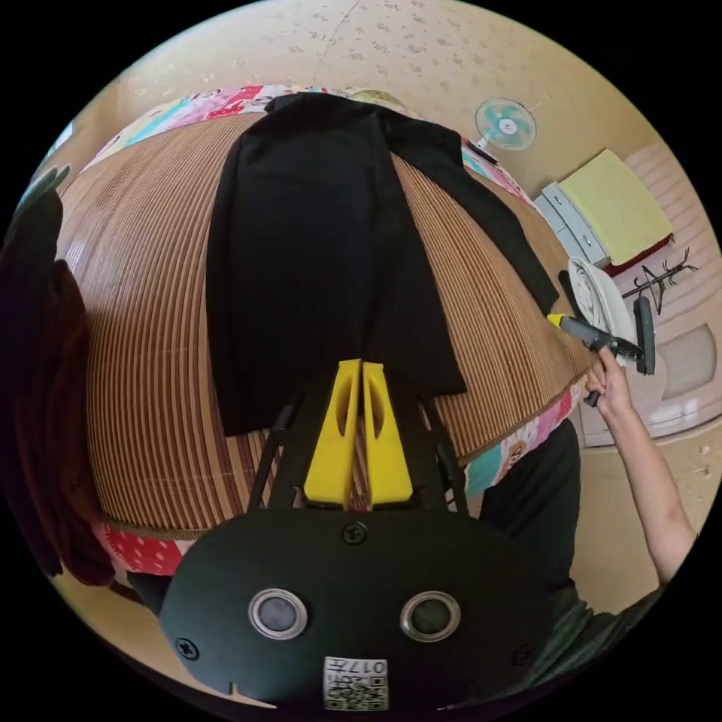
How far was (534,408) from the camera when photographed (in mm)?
272

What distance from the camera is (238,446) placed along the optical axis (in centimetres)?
14.0

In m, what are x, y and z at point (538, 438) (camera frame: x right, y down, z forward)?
(0.309, 0.127, 0.289)

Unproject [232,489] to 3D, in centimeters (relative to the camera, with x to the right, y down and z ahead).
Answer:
(-10.4, 9.5, 13.0)

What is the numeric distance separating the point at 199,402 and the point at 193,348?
0.05 meters

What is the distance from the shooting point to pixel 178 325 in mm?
141

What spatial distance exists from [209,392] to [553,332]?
1.991 ft

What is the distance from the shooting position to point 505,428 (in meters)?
0.24

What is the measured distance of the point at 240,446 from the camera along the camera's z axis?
0.14 metres

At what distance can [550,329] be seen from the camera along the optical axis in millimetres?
359

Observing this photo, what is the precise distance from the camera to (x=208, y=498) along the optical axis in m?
0.12

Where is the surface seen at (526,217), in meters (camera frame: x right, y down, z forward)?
(0.684, -0.632, 0.593)

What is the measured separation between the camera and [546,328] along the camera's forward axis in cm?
34.6

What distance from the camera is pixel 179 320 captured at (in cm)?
14.2
